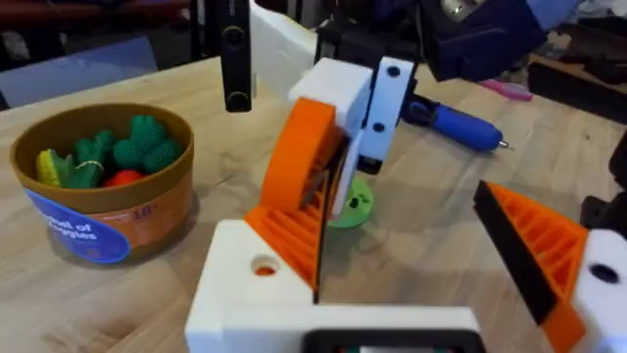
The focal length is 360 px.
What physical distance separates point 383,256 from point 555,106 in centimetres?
67.8

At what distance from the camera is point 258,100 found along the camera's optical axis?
61.7 centimetres

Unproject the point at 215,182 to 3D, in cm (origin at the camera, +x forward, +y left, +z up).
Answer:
(43.0, 11.5, -0.3)

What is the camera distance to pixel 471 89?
0.80m

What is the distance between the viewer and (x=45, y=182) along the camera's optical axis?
293 mm

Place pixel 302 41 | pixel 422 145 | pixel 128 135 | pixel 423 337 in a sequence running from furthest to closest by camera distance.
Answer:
pixel 422 145
pixel 128 135
pixel 302 41
pixel 423 337

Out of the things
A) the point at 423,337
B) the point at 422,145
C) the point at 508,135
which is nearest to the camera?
the point at 423,337

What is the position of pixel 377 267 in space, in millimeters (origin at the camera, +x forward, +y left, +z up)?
(363, -68, -89)

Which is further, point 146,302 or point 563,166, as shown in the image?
point 563,166

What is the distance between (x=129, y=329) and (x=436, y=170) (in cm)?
42.7

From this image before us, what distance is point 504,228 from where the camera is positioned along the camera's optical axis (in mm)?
141

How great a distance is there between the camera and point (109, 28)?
1561 millimetres

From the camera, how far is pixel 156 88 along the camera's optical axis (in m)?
0.60

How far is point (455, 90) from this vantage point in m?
0.79

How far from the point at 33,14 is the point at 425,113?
1.23m

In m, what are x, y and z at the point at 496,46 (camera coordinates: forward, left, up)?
(0.280, -0.146, 0.105)

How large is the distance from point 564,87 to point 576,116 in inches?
39.01

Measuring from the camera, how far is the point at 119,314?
287 mm

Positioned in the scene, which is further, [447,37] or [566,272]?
[447,37]

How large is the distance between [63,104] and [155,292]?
378 millimetres

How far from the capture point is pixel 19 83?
1181 millimetres

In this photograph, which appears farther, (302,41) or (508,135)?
(508,135)

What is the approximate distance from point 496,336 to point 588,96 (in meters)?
1.63
